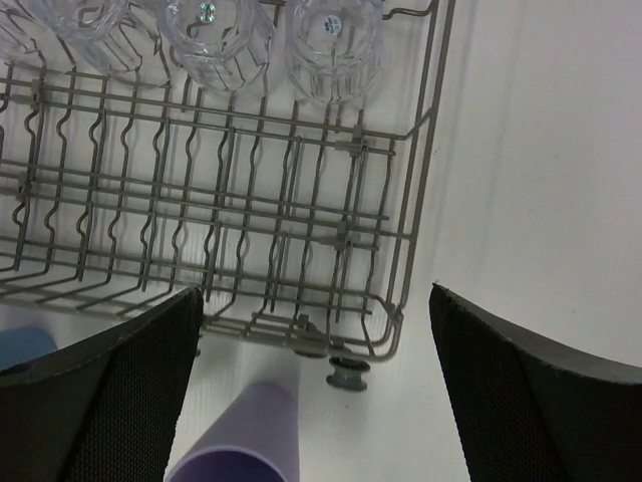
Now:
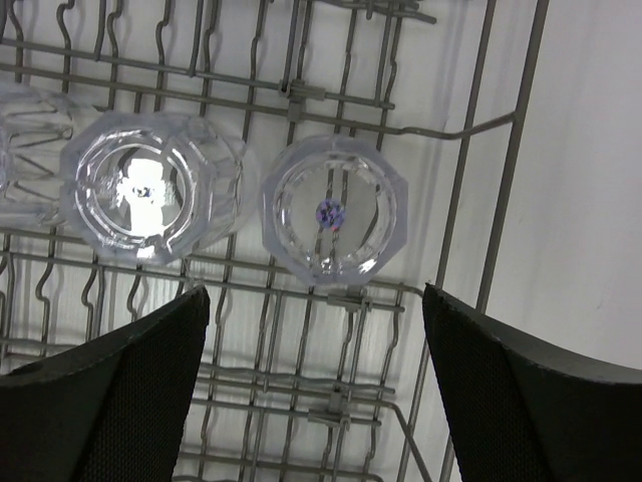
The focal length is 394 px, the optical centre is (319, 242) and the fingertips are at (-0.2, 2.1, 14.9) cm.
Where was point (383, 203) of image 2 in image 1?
[366, 15]
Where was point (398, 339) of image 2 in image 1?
[391, 179]
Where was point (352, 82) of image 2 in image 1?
out of view
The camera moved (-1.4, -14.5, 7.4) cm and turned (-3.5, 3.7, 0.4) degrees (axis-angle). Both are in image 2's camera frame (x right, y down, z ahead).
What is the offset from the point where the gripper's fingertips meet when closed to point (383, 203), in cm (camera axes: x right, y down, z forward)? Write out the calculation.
Match in image 1: (366, 15)
Lens distortion: small
Corrected for the turn = (366, 15) rotated by (3.5, -3.7, -0.4) degrees = (340, -17)
Parallax in y = -17 - 203 = -220 px
Pixels from centre = -17 - 242 = -259 px
Depth = (focal length * move down - pixels from centre * move ahead) / parallax = (394 * (-14.5) - (-259) * 7.4) / (-220) = (-5713 - (-1916.6)) / (-220) = -3796.4 / (-220) = 17.3 cm
Right of the camera = (x - centre x) * depth / focal length = (383 - 319) * 17.3 / 394 = 2.8 cm
Down from the camera = (y - centre y) * depth / focal length = (203 - 242) * 17.3 / 394 = -1.7 cm
Offset = (right, down, depth) - fingertips = (2.8, -1.7, 17.3) - (-0.2, 2.1, 14.9) = (3.0, -3.8, 2.4) cm
If I closed now, would that point be between the fingertips? no
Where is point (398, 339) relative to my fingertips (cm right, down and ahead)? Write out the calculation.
Match in image 1: (391, 179)
Lens distortion: small
Corrected for the turn = (391, 179) rotated by (3.5, -3.7, -0.4) degrees = (365, 154)
Parallax in y = 154 - 339 = -185 px
Pixels from centre = 154 - 242 = -88 px
Depth = (focal length * move down - pixels from centre * move ahead) / parallax = (394 * (-14.5) - (-88) * 7.4) / (-185) = (-5713 - (-651.2)) / (-185) = -5061.8 / (-185) = 27.4 cm
Right of the camera = (x - centre x) * depth / focal length = (398 - 319) * 27.4 / 394 = 5.5 cm
Down from the camera = (y - centre y) * depth / focal length = (339 - 242) * 27.4 / 394 = 6.7 cm
Offset = (right, down, depth) - fingertips = (5.5, 6.7, 27.4) - (-0.2, 2.1, 14.9) = (5.7, 4.6, 12.5) cm
If I closed now, would that point be between the fingertips? no
